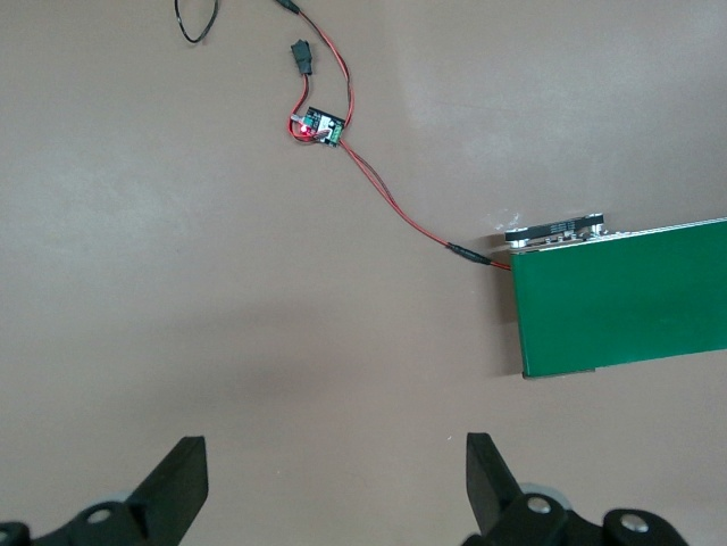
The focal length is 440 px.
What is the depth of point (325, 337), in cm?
59.6
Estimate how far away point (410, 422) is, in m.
0.61
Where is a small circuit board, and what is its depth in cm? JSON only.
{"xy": [316, 122], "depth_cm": 54.3}
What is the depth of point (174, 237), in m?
0.58
